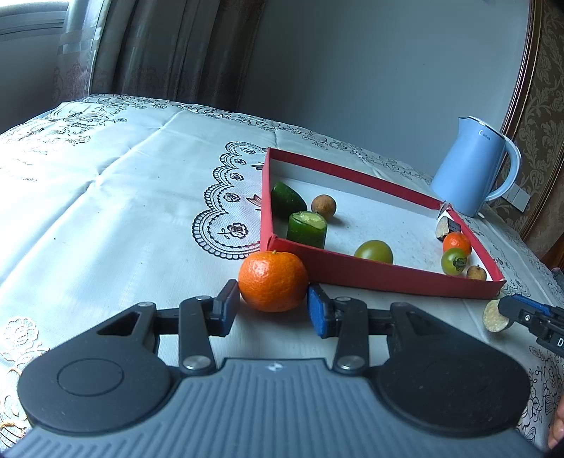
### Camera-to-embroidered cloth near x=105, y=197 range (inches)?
about 8.0 inches

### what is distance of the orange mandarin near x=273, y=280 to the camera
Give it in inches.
about 5.4 inches

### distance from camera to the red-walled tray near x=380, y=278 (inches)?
about 7.6 inches

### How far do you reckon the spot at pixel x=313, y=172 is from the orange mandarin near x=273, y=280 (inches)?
about 9.1 inches

